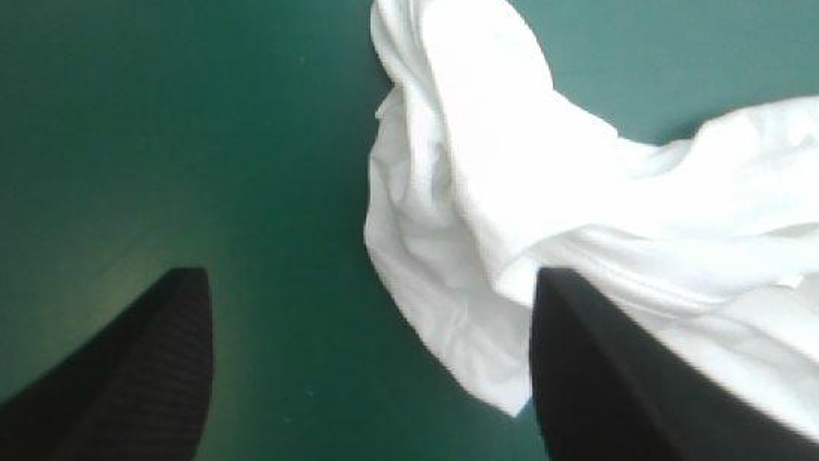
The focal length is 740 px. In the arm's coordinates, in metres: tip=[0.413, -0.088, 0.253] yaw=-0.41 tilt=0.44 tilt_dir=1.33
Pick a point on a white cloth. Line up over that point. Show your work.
White cloth: at (715, 235)
Where the gripper would land: (408, 236)
Offset right in the image ≈ 0.109 m
Offset up in the image ≈ -0.002 m
Image right, in the arm's axes = (cos(yaw), sin(yaw)) = (cos(-0.41), sin(-0.41)) = (0.917, -0.399)
Image up, in the arm's axes = (-sin(yaw), cos(yaw)) = (0.399, 0.917)
Move = offset right × image right + offset up × image up = 0.109 × (0.917, -0.399) + (-0.002) × (0.399, 0.917) = (0.099, -0.045) m
New position = tip + move = (0.413, -0.088) + (0.099, -0.045) = (0.512, -0.133) m
Length of the move = √(0.099² + (-0.045)²) = 0.109 m
Lined up to begin with (within 0.02 m)? 0.109 ≥ 0.02, so no
